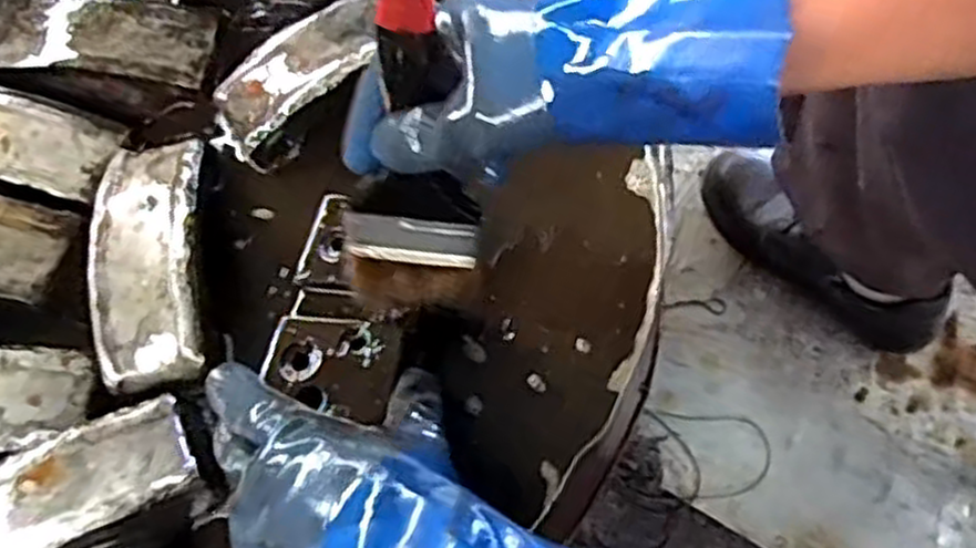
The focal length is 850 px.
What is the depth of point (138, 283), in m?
0.50
